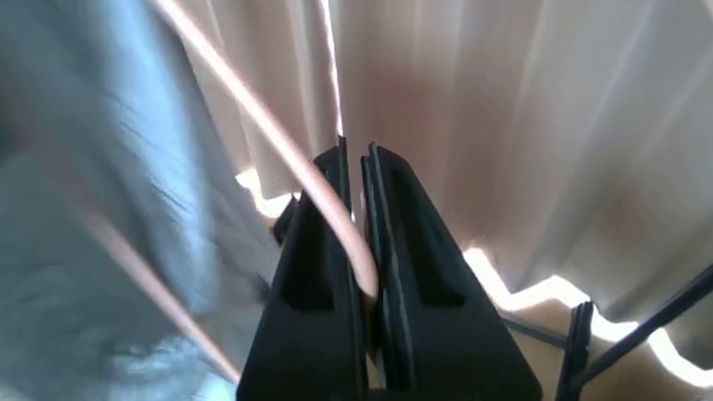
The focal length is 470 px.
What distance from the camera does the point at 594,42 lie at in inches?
23.26

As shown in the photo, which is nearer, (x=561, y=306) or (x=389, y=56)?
(x=389, y=56)

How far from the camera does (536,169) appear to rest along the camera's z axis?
83.3 centimetres

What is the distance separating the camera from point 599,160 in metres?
0.766

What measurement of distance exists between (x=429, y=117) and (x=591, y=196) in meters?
0.324

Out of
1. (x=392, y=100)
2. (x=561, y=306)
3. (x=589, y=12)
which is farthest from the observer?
(x=561, y=306)

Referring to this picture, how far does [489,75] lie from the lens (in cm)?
68.3

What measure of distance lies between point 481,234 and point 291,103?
51.5 centimetres

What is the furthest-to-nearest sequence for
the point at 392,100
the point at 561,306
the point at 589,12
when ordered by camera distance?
the point at 561,306, the point at 392,100, the point at 589,12

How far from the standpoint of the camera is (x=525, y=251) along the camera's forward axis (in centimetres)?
106.6

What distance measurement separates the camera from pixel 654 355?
3.339ft

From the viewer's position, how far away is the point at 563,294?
3.552ft

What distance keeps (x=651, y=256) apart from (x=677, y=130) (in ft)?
1.040

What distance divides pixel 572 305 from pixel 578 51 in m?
0.657

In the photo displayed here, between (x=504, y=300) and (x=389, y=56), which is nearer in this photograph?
(x=389, y=56)

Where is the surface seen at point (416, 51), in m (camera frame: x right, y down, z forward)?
(0.087, -0.217, 0.679)

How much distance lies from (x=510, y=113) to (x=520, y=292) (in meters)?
0.512

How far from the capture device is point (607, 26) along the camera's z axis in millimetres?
567

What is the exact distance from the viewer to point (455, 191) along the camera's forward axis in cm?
95.8

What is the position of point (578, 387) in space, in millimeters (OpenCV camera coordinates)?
(422, 356, 935)

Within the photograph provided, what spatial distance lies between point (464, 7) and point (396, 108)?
234 mm

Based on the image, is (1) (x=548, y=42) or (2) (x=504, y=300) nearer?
(1) (x=548, y=42)

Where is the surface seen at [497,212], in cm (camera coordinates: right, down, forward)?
(28.8, 2.4, 98.6)
